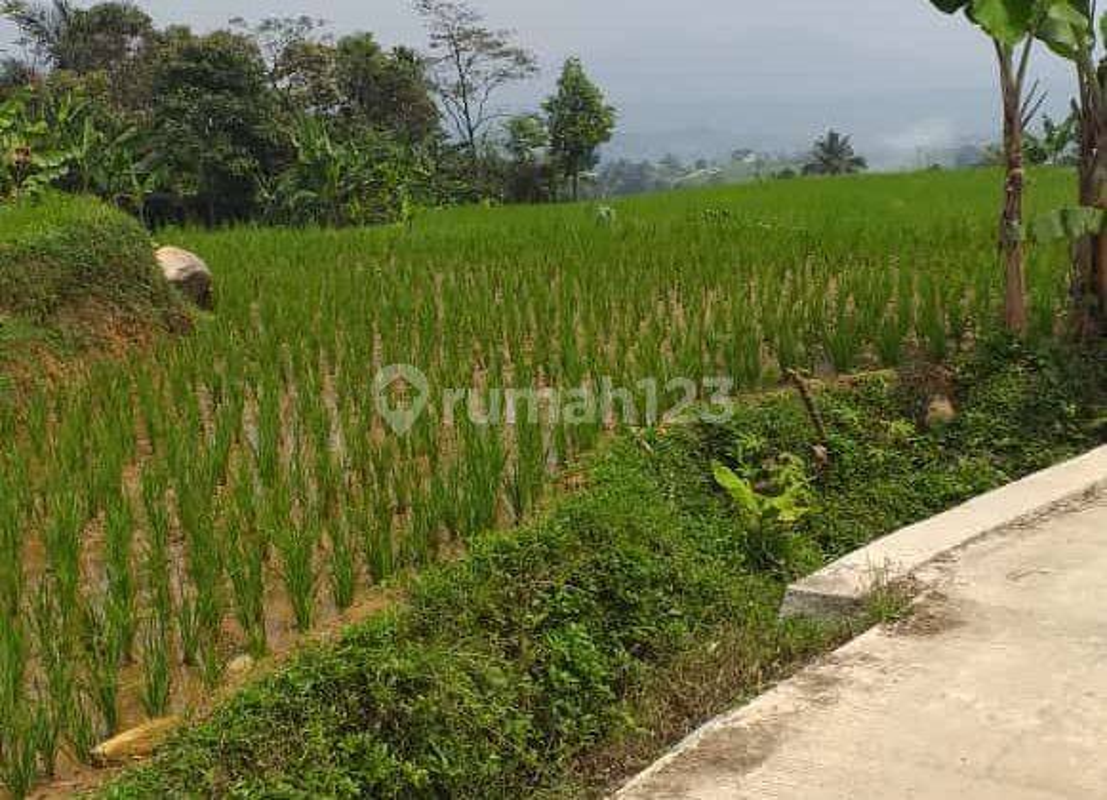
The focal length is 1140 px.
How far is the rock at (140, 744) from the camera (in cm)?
247.1
